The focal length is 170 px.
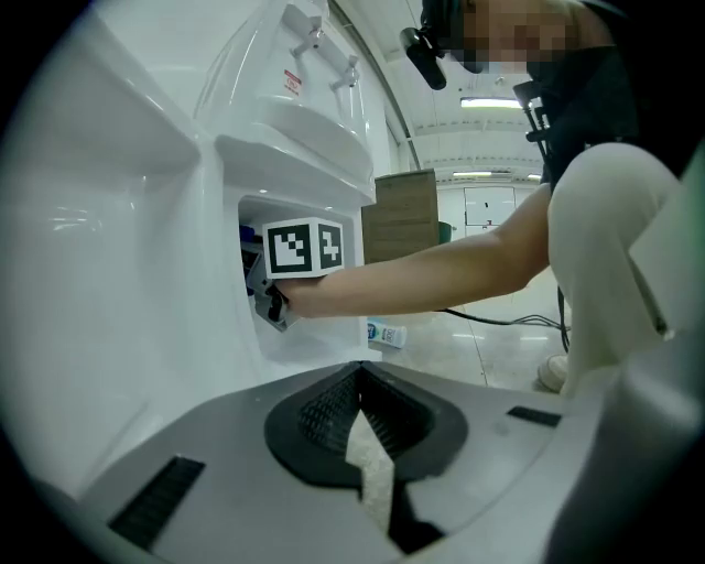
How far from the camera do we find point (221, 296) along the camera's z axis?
115mm

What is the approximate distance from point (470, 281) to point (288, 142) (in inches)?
9.53

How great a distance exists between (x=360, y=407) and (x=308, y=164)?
0.770ft

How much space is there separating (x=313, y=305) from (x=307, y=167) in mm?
163

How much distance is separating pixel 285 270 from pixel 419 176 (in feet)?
3.075

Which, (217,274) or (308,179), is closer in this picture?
(217,274)

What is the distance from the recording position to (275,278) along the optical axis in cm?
17.3

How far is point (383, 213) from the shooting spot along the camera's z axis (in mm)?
934

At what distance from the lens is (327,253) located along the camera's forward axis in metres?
0.182

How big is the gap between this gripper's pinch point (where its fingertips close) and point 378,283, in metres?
0.085

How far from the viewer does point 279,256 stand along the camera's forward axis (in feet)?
0.554

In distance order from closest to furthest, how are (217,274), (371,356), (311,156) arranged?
(217,274)
(311,156)
(371,356)

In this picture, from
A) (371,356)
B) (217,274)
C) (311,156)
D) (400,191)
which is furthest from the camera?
(400,191)

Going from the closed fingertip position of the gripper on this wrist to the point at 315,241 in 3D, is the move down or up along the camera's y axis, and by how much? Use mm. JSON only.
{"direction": "up", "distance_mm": 93}

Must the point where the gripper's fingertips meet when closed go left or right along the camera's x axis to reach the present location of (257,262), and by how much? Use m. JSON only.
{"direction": "left", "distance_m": 0.126}

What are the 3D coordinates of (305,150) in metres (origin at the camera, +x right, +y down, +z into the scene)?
(-0.053, -0.144, 0.152)

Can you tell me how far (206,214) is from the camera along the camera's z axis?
0.093 meters

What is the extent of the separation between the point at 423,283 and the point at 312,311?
0.131 m

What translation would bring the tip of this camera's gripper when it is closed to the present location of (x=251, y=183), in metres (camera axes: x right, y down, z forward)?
(-0.118, -0.158, 0.037)

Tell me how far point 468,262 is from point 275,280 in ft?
0.724

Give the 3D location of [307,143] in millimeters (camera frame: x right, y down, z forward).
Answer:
(-51, -152, 149)

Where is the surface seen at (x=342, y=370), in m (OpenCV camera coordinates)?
(-0.007, 0.053, 0.092)

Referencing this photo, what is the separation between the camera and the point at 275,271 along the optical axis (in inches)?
6.76

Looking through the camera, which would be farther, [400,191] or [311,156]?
[400,191]

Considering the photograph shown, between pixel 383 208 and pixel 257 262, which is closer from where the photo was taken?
pixel 257 262

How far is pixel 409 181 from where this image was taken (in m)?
0.816

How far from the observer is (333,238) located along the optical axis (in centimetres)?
19.0
